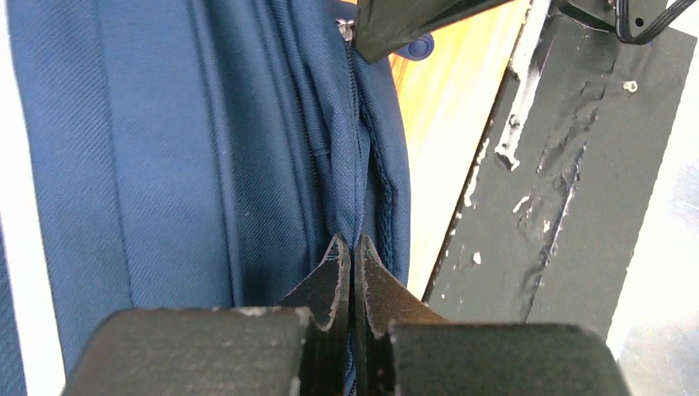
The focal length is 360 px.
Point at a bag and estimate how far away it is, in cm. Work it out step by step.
Location: (214, 132)
Endpoints: (35, 197), (409, 197)
Apparent size = 409 - 35 = 374 px
Physical size ~ 13.4 cm
Distance from the camera = focal length * physical size / apparent size = 360 * 13.4 / 374 = 12.9 cm
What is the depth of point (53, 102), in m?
0.111
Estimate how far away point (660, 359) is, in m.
0.224
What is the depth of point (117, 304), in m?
0.120
